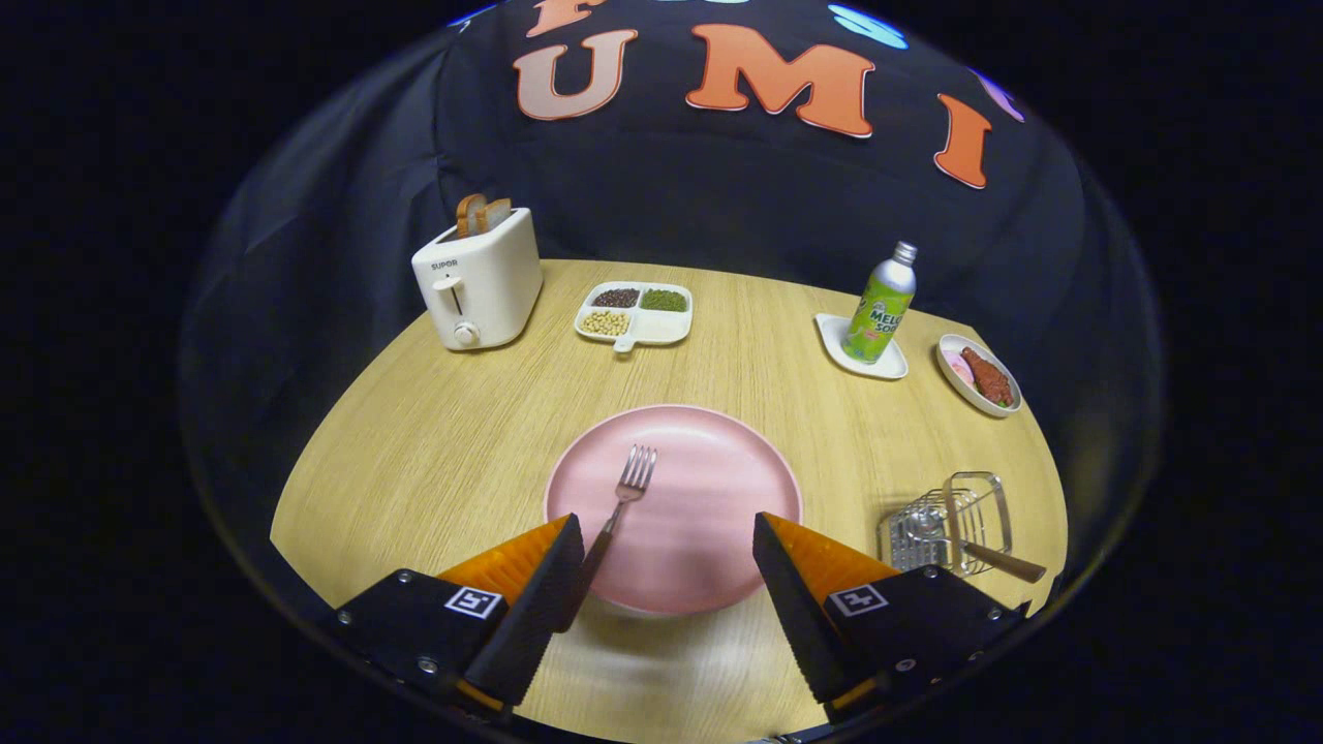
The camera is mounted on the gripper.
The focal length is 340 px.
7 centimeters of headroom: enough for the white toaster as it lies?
no

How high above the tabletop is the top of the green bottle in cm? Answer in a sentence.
Its top is 18.5 centimeters up.

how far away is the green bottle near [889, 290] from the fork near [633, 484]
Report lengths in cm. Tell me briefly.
~37.0 centimeters

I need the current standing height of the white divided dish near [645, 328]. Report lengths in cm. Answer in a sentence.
It's 1.9 centimeters tall.

